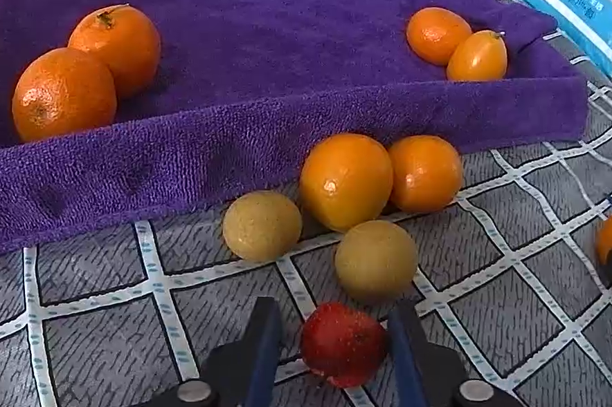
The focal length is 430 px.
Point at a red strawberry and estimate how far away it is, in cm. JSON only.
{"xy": [344, 341], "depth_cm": 10.7}
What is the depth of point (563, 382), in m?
0.125
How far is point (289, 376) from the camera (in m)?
0.116
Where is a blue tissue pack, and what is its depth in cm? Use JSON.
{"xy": [583, 12], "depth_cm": 32.4}
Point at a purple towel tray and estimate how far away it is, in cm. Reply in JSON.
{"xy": [230, 151], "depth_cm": 13.5}
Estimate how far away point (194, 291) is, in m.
0.126
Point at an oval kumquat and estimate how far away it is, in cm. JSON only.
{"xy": [479, 58], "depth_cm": 20.6}
